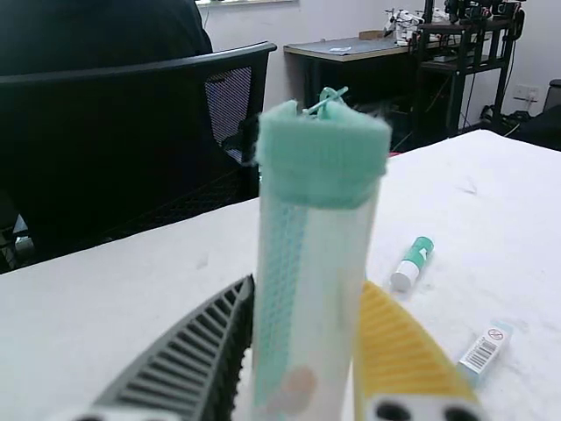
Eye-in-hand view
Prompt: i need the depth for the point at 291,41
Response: about 2618 millimeters

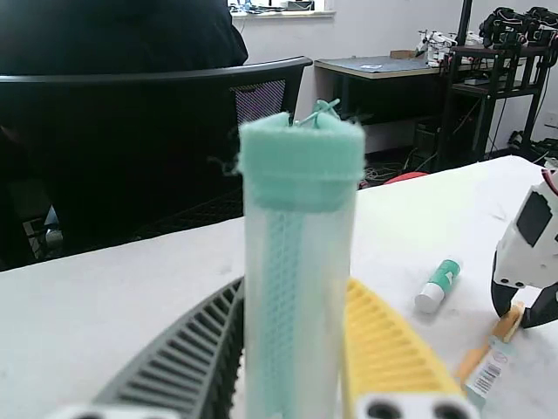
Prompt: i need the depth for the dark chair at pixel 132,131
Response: about 602 millimeters

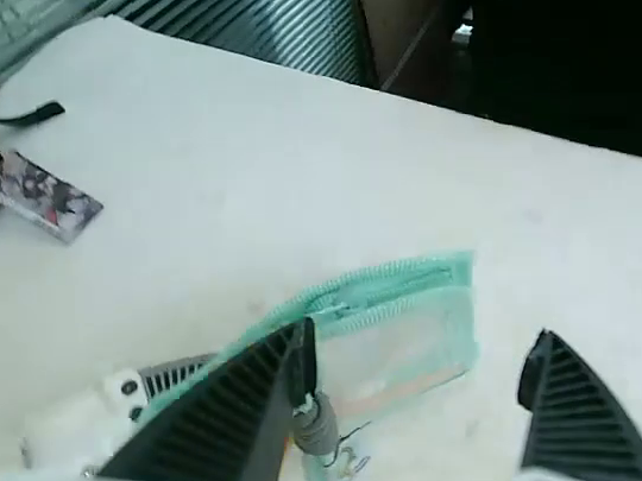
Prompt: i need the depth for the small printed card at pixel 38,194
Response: about 515 millimeters

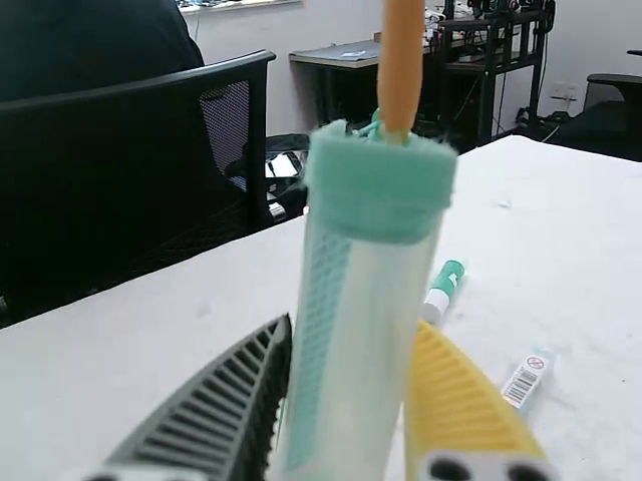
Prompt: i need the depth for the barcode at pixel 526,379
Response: about 306 millimeters

